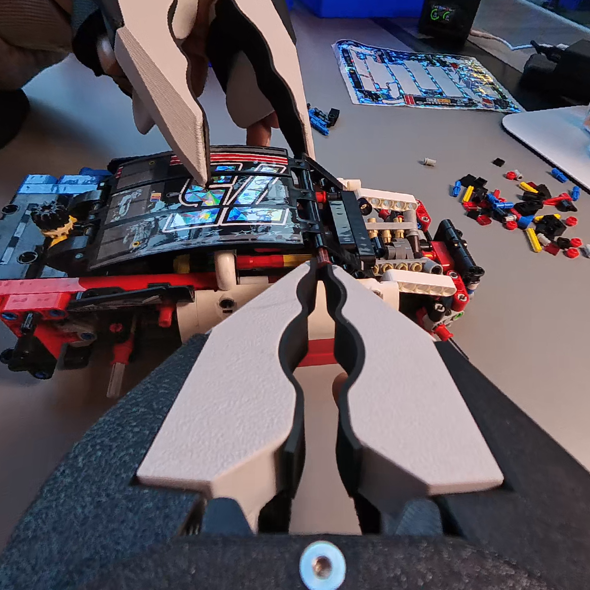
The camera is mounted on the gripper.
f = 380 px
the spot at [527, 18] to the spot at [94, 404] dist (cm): 435.4
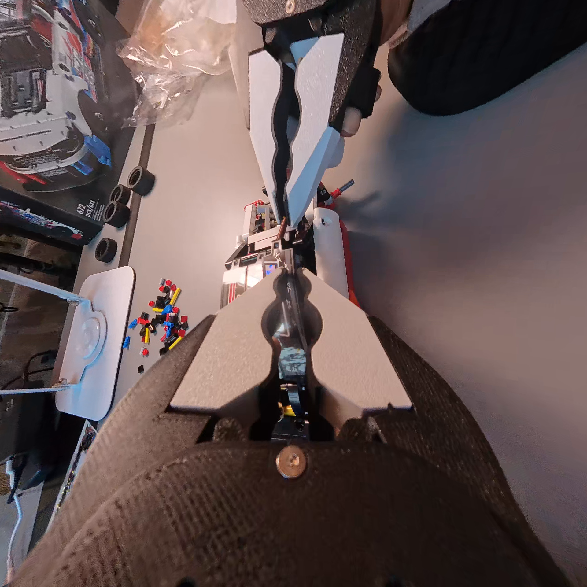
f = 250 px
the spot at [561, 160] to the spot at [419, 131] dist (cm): 10.2
